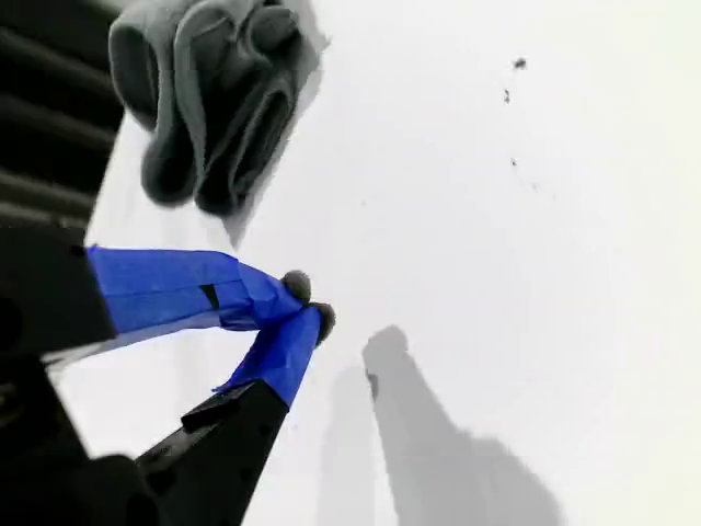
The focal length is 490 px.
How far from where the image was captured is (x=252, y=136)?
0.792 ft

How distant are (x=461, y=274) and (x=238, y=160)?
0.151 m

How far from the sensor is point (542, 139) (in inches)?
4.89

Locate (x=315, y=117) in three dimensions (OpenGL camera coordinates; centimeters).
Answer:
(-1.7, 6.4, -21.8)

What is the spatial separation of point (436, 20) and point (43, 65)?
1.074 metres

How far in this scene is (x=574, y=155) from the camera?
11.6 centimetres

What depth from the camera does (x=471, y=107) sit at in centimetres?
14.6

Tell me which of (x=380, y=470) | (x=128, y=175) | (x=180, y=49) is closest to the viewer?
(x=380, y=470)

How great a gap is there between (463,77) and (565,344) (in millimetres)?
86

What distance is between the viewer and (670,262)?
95mm

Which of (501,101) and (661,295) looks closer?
(661,295)

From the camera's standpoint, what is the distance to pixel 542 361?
113 mm

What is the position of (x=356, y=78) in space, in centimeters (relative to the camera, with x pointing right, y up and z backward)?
(0.0, 7.4, -19.9)

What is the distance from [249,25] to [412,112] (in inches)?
4.00

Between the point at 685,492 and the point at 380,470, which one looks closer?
the point at 685,492

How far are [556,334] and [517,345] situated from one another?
0.010 meters

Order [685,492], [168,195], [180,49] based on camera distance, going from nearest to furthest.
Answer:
1. [685,492]
2. [180,49]
3. [168,195]

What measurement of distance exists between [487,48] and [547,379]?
0.312 feet

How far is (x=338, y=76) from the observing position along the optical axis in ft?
0.686

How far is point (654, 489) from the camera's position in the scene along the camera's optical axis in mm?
90

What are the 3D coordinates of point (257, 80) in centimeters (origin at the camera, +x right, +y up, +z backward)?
(-4.6, 8.6, -23.4)

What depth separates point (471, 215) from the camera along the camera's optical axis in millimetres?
137

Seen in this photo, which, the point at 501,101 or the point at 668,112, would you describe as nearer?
the point at 668,112
